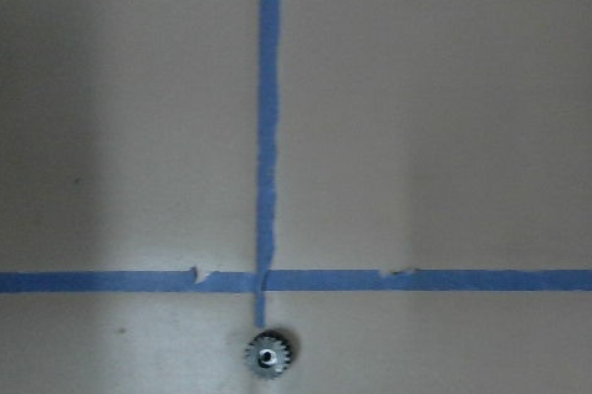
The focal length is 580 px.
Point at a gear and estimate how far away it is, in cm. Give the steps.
Pixel: (268, 354)
Edge pixels: (252, 371), (285, 339)
Size in pixels = √((285 - 252)² + (371 - 339)²) = 46 px
Real size ≈ 2.3 cm
Depth = focal length × real size / size in pixels = 580 × 2.3 / 46 = 29.0 cm
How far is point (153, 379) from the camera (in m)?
0.282
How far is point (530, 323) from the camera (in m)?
0.274
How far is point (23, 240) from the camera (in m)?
0.281
